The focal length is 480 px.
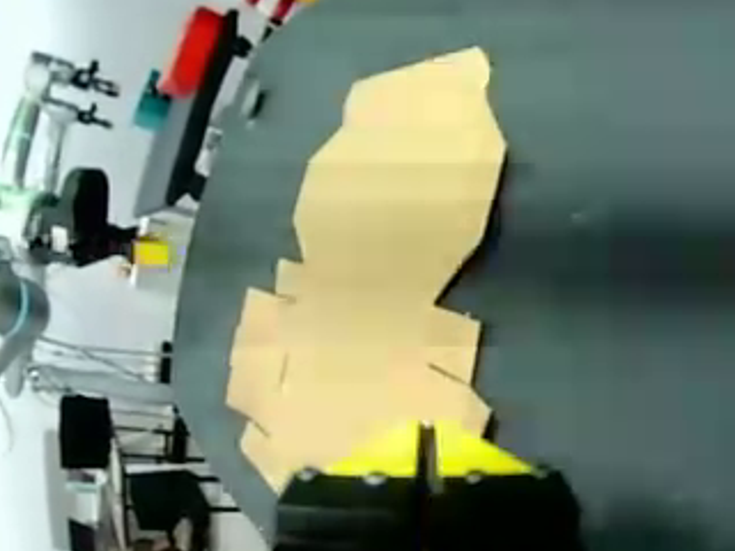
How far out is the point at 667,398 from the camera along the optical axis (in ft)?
0.57

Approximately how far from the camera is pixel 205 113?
54.88 inches

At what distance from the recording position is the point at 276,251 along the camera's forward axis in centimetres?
53.8

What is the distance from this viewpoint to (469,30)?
33.3 cm

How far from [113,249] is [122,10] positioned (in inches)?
123.11

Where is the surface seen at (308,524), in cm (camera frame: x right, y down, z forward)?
(-1.1, 4.1, 7.2)

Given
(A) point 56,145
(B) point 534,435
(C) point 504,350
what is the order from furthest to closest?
1. (A) point 56,145
2. (C) point 504,350
3. (B) point 534,435

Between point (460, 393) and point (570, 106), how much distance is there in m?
0.18

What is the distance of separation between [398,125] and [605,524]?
32.3 centimetres

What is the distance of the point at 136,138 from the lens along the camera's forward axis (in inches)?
112.58

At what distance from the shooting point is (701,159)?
0.577ft

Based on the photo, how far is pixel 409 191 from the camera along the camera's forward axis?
0.35 meters

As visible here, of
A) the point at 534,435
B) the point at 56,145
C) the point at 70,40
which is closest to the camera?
the point at 534,435

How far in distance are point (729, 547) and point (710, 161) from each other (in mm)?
172

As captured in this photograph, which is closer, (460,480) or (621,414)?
(460,480)

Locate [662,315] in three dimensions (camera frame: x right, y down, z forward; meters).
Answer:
(0.129, 0.020, 0.184)

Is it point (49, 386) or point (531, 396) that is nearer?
point (531, 396)

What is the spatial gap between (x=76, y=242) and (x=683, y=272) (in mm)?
560

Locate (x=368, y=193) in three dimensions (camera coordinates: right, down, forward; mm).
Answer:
(1, -68, 397)

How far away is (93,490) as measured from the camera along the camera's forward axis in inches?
97.58

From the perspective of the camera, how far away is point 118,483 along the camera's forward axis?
160.2 cm

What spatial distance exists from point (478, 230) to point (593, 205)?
7.8 centimetres

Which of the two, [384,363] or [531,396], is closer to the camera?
[531,396]
